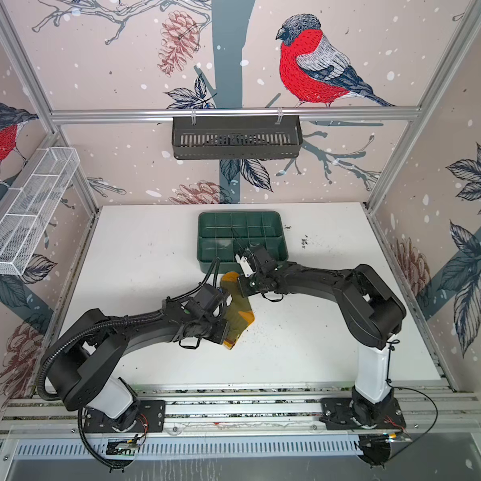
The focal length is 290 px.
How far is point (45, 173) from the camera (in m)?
0.89
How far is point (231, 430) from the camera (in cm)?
72.7
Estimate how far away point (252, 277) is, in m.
0.86
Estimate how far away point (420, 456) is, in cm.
69.7
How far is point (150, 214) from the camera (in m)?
1.23
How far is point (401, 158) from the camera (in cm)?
105.9
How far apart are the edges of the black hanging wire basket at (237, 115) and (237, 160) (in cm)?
16.5
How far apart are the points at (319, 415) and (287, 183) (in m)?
0.81
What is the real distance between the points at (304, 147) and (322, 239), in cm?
35.1
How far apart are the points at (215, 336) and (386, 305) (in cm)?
42.3
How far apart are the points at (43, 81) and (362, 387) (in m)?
1.19
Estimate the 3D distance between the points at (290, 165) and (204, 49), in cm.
51.2
